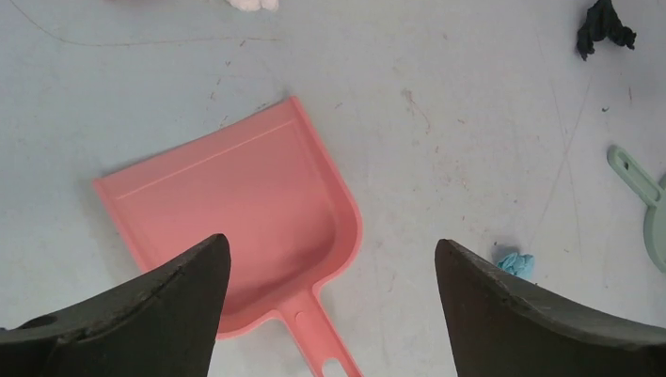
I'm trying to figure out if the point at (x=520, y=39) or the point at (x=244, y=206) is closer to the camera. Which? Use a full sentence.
When the point at (x=520, y=39) and the point at (x=244, y=206) are compared by distance to the camera, the closer is the point at (x=244, y=206).
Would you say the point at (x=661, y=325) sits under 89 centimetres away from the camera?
yes
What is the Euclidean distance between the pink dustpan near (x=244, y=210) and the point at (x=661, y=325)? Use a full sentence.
As the crow flies, the pink dustpan near (x=244, y=210) to the point at (x=661, y=325) is 45.2 centimetres.
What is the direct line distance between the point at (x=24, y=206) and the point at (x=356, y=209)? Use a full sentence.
Between the point at (x=24, y=206) and the point at (x=356, y=209), the distance is 20.4 centimetres.
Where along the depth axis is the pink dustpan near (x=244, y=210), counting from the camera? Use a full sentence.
The pink dustpan near (x=244, y=210) has a depth from the camera of 28.1 centimetres.
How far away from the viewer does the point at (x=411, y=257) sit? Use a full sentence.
The distance from the camera to the point at (x=411, y=257) is 32.3 centimetres.
